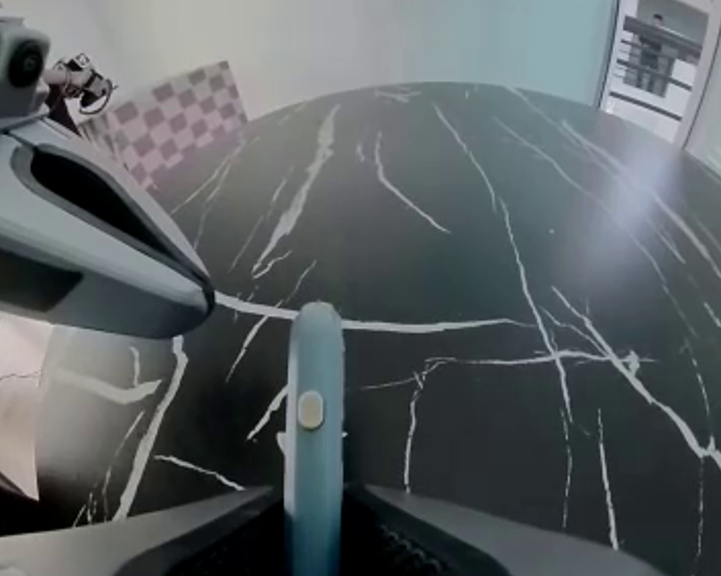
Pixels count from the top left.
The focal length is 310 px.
### Find how much deeper pixel x=217, y=399 is than the blue utility knife @ x=315, y=403 in this image. Tell me briefly.
Pixel x=217, y=399 is more remote from the camera than the blue utility knife @ x=315, y=403 by 44 millimetres.

### the camera and pixel x=58, y=434 less than 63 millimetres apart?
No

### For pixel x=256, y=382 and pixel x=143, y=311, which is farther from the camera? Tell me briefly.
From the camera's viewpoint, the farther of pixel x=256, y=382 and pixel x=143, y=311 is pixel x=256, y=382.

### Need depth of pixel x=323, y=370 from the camera. Tell me briefly.
In camera coordinates, pixel x=323, y=370 has a depth of 92 millimetres.

